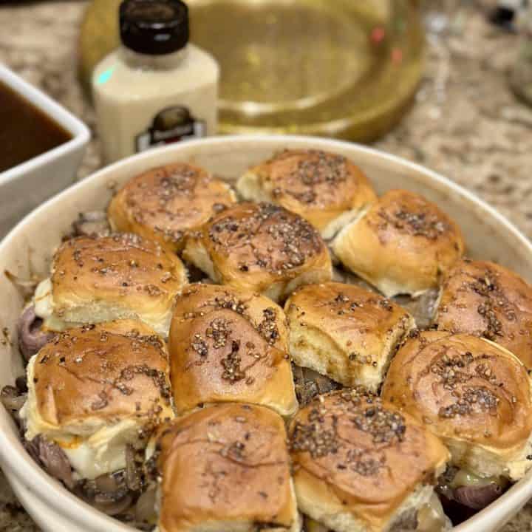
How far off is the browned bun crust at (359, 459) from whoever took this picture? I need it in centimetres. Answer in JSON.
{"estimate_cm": 47.4}
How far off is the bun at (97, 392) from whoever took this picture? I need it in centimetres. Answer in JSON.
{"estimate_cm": 49.1}
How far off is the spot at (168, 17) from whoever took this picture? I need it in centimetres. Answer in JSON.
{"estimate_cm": 64.7}
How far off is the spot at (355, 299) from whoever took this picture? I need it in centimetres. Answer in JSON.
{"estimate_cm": 54.5}
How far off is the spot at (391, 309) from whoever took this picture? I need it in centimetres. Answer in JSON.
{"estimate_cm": 54.4}
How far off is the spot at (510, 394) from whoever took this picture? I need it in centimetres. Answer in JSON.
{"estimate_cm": 50.9}
